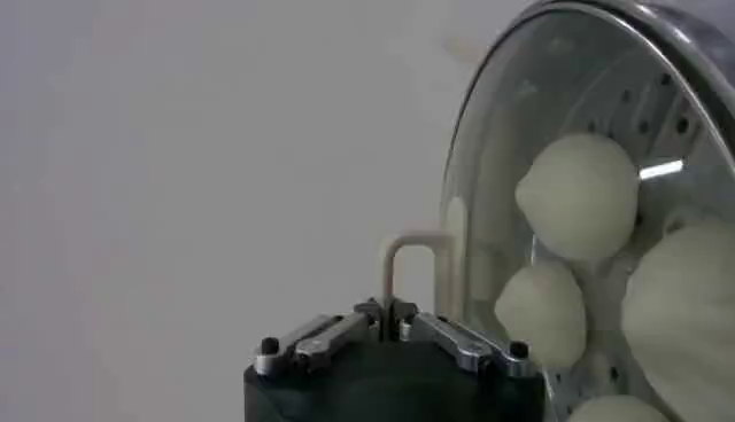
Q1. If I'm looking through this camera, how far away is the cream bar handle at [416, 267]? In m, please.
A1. 0.52 m.

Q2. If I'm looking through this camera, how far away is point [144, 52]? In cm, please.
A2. 55 cm.

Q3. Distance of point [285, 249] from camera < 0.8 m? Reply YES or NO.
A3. YES.

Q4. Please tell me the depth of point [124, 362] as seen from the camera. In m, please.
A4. 0.50 m.

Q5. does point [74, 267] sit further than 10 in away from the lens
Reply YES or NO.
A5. YES.

